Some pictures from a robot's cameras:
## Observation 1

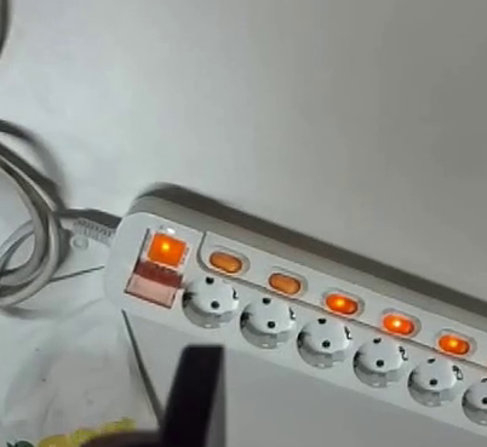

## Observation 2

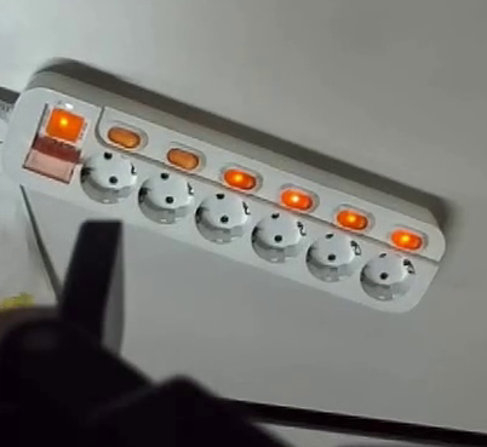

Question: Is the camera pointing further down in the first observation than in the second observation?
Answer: No

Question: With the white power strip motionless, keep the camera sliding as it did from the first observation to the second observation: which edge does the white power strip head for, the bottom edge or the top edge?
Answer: The top edge

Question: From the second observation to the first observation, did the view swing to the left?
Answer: Yes

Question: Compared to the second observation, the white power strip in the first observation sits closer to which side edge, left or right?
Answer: Right

